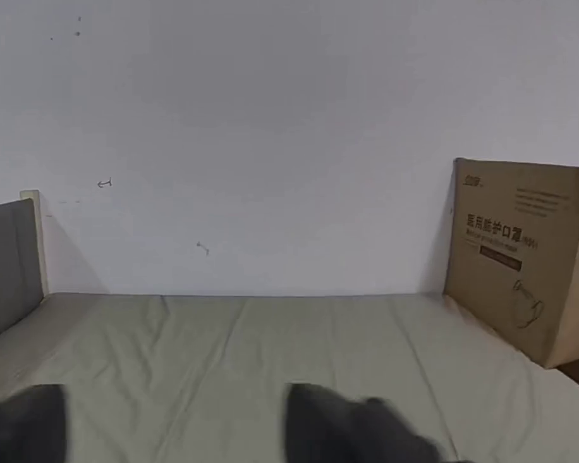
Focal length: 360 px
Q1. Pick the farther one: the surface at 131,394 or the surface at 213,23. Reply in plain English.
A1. The surface at 213,23 lies farther out.

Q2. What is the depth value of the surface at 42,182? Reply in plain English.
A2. Estimated at 40.2 in.

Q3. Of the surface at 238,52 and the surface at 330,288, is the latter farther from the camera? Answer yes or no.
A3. yes

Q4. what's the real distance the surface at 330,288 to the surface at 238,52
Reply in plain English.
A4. Just about 33.4 in.

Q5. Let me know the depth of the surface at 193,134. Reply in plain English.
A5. The camera is 43.1 in from the surface at 193,134.

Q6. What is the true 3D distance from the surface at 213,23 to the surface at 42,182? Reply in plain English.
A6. Looks like 31.8 in.

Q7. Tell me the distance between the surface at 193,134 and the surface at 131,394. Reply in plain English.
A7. Roughly 31.7 in in a straight line.

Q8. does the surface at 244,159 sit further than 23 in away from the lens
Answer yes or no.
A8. yes

